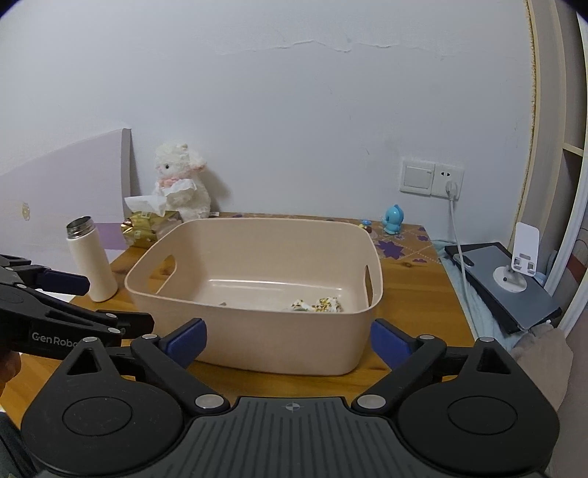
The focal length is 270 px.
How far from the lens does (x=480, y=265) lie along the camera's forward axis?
0.571m

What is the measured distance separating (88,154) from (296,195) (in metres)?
0.719

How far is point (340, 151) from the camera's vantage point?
64.1 centimetres

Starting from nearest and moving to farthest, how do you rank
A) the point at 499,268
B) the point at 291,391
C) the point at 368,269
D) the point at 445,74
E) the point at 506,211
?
the point at 291,391, the point at 368,269, the point at 445,74, the point at 499,268, the point at 506,211

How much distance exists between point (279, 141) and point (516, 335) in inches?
28.76

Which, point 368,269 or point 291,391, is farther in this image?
point 368,269

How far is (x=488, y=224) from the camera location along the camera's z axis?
65.5cm

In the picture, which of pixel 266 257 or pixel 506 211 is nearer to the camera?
pixel 266 257

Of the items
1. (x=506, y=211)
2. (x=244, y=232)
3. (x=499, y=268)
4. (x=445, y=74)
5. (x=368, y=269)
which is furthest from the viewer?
(x=506, y=211)

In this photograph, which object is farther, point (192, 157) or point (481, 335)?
point (192, 157)

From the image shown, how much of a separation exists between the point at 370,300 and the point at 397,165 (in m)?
0.439

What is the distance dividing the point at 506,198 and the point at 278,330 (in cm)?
75.7

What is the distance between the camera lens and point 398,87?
1.738ft

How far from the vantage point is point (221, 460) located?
0.039m

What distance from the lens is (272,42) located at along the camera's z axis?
51.5cm

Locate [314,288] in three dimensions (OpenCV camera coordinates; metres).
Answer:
(0.034, 0.052, 0.456)

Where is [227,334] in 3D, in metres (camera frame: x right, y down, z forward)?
(-0.069, 0.078, 0.269)

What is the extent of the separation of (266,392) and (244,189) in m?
0.572

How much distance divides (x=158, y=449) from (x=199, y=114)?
767 millimetres

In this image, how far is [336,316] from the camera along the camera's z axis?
24.0cm

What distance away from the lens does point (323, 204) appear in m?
0.722

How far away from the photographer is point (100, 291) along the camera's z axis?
0.416 meters

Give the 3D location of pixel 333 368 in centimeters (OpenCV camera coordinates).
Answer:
(4.4, 12.6, 29.3)
